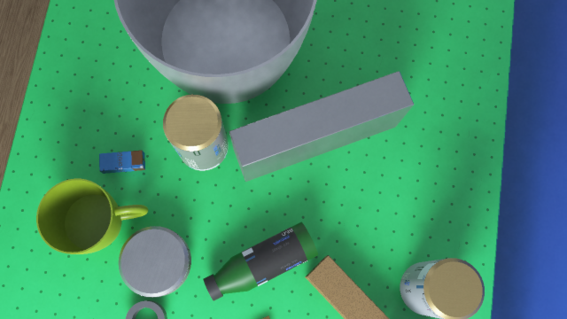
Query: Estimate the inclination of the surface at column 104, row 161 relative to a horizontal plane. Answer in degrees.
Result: about 0 deg
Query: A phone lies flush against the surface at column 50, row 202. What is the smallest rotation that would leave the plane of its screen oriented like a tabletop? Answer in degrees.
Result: about 87 deg
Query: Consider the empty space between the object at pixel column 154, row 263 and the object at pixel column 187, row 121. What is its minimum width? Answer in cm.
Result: about 8.4 cm
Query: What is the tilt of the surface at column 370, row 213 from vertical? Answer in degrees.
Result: about 90 deg
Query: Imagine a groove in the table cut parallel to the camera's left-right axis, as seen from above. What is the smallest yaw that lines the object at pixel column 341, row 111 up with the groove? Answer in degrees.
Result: about 21 deg
